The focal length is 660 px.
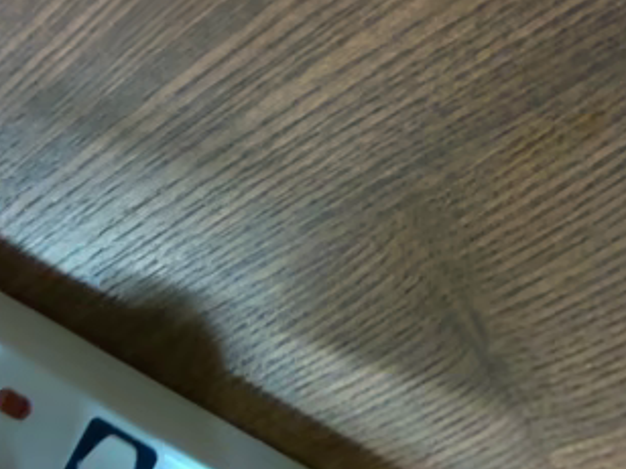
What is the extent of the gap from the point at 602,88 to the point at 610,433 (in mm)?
65

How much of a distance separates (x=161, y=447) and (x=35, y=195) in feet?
0.203

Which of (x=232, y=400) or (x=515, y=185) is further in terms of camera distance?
(x=232, y=400)

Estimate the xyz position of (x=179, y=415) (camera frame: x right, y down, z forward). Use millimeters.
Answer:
(-27, 37, 136)

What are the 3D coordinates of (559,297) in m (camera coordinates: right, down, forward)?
(0.046, 0.012, 0.120)

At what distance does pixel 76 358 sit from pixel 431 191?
81 mm

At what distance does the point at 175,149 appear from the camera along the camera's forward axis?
137 mm

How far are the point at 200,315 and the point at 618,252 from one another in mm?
84

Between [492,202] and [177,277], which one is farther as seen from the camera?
[177,277]

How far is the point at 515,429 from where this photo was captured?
127mm

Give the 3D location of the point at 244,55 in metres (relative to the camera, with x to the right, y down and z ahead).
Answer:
(-0.013, -0.034, 0.130)

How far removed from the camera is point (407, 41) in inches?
4.76

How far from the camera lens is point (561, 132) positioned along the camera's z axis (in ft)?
0.381

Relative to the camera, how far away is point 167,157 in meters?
0.137

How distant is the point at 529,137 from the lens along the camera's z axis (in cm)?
11.8

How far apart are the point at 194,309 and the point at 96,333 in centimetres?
2.5

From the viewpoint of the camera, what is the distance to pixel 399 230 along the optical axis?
127 mm

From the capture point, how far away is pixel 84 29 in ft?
0.453

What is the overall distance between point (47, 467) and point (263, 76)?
0.087 meters

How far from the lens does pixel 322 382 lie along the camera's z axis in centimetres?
13.6
